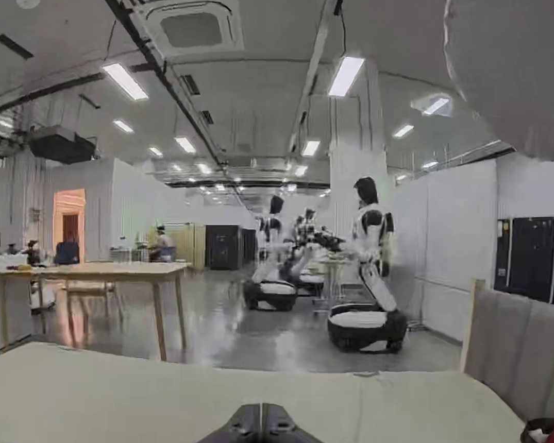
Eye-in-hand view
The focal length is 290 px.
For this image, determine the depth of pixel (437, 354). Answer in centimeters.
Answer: around 216.6 centimeters
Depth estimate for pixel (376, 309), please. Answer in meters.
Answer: around 2.438 meters
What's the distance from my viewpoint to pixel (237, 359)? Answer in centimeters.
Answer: around 210.9 centimeters
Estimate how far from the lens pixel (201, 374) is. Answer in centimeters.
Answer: around 91.1 centimeters
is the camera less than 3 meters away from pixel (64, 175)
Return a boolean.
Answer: false
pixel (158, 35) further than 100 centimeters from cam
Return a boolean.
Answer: true
